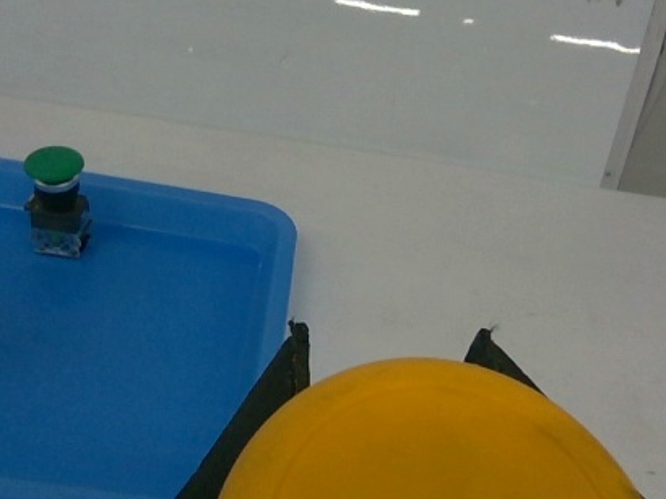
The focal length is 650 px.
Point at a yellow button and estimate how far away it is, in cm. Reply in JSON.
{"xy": [423, 473], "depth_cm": 6.5}
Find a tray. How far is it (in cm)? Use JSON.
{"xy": [30, 384], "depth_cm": 38.8}
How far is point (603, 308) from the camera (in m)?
0.538
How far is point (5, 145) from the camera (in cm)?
56.9
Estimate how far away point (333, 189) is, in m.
0.598
